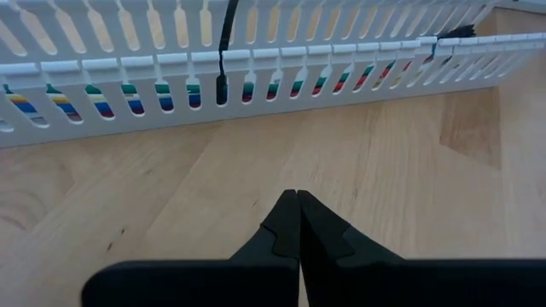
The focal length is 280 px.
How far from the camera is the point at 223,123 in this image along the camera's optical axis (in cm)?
16.6

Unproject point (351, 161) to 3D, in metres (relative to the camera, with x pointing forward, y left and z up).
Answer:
(0.166, -0.046, -0.003)

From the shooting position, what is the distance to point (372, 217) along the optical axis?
150mm

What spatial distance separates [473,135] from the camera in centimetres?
19.3

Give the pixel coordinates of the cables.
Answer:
(102,101)

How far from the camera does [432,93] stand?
0.206 metres

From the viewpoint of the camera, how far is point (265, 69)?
0.462 feet

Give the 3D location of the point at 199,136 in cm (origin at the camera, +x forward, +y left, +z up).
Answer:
(15.8, 4.3, 1.1)

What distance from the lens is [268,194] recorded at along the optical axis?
0.481ft

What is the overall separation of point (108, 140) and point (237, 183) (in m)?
0.074

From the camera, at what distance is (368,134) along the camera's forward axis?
178mm

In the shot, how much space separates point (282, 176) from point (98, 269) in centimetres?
9.5

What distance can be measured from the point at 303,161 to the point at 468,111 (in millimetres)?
141

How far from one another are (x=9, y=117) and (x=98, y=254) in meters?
0.073

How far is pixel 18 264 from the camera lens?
0.372 ft

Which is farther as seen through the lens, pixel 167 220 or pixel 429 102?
pixel 429 102

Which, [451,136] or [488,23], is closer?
[451,136]

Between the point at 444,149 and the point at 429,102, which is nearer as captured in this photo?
the point at 444,149
